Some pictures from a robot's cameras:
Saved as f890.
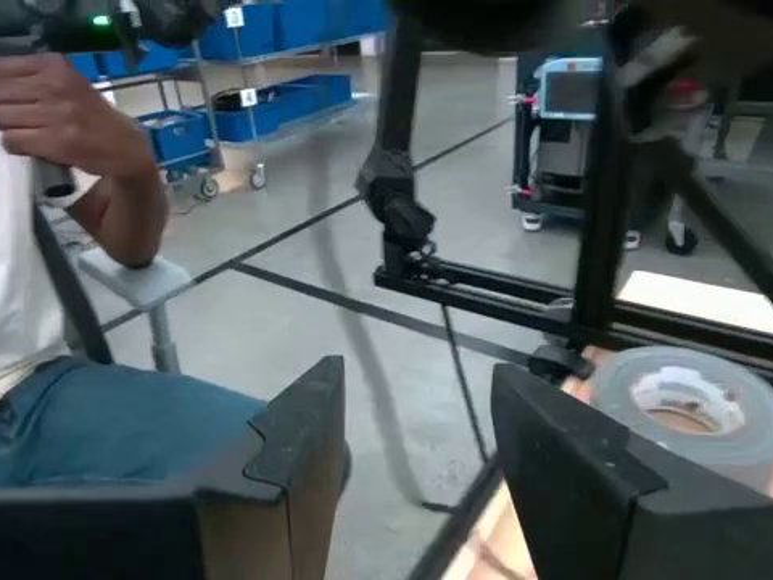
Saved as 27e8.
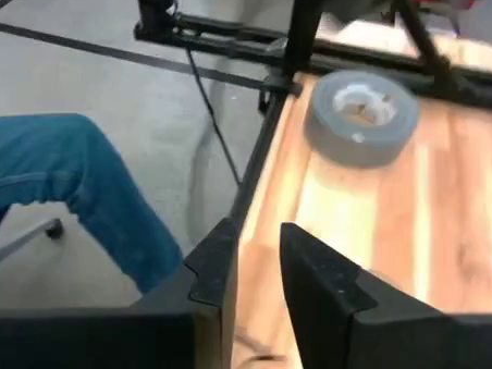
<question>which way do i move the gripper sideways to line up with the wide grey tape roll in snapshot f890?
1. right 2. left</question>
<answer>1</answer>
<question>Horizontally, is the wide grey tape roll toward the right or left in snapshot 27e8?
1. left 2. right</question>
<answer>2</answer>
